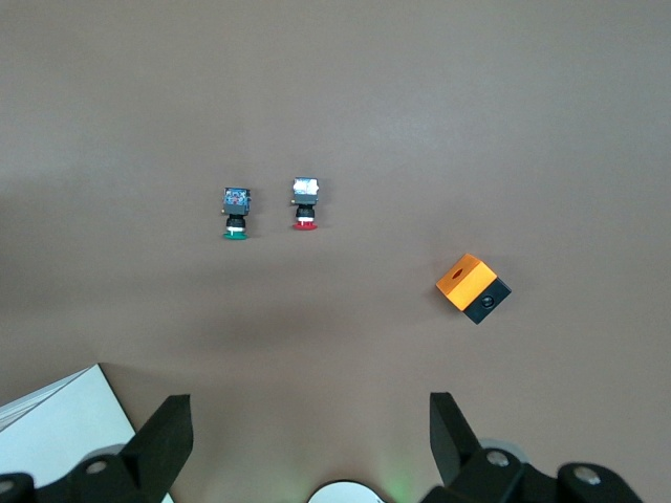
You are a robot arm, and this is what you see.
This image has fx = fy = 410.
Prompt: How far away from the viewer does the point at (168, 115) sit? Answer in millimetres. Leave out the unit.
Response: 623

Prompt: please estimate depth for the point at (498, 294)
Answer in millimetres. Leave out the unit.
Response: 583

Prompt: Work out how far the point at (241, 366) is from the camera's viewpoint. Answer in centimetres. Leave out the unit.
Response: 68.9

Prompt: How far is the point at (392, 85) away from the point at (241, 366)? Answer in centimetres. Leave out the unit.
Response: 51.5

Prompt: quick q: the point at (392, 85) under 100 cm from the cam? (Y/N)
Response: Y

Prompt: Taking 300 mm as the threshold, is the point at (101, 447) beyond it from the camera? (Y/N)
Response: Y

